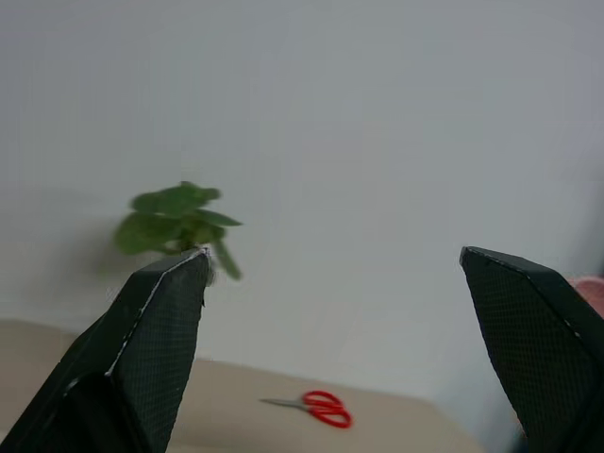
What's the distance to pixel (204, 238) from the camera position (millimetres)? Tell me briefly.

455 mm, roughly.

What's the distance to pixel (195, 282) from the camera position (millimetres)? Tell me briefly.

91 mm, roughly.

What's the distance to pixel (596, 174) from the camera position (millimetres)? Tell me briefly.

820 mm, roughly.

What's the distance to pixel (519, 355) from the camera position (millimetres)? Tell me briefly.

75 mm, roughly.

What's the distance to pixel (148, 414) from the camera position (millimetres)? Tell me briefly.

65 mm, roughly.

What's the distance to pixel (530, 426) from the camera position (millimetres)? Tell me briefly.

72 mm, roughly.

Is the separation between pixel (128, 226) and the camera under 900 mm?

yes

